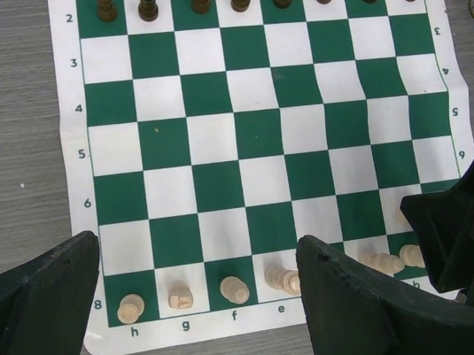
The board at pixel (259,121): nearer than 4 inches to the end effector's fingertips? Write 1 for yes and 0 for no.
0
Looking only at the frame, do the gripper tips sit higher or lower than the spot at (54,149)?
Lower.
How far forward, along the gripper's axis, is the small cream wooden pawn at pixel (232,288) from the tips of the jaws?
3.7 centimetres.
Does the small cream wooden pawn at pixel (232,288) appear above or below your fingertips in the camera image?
Below.
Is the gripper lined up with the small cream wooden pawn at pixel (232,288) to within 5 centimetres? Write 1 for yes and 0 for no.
0
